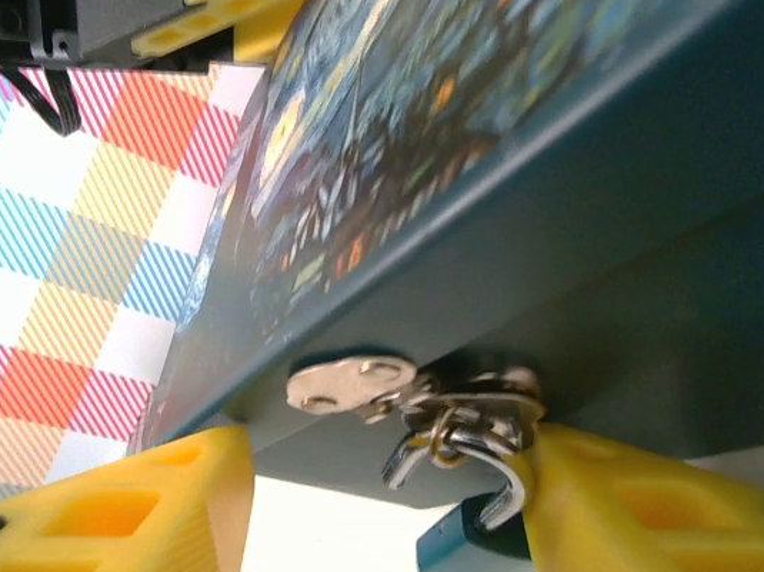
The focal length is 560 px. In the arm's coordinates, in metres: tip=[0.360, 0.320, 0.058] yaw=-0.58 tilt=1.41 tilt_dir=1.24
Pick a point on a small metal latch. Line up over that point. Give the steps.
Small metal latch: pixel (481, 417)
Spot straight below the gripper: (383, 452)
Error right in the image ≈ 0.022 m
Error up in the image ≈ -0.003 m
Image right, in the arm's axes = (cos(yaw), sin(yaw)) = (cos(-0.58), sin(-0.58)) = (0.836, -0.548)
Image up, in the arm's axes = (-sin(yaw), cos(yaw)) = (0.548, 0.836)
Move = error right · image right + error up · image up = 0.022 · (0.836, -0.548) + (-0.003) · (0.548, 0.836) = (0.017, -0.015) m
Goal = tip + move = (0.360, 0.320) + (0.017, -0.015) = (0.377, 0.305) m
Length of the move = √(0.017² + (-0.015)²) = 0.023 m
Lined up before the move (within 0.02 m)? 0.023 ≥ 0.02, so no
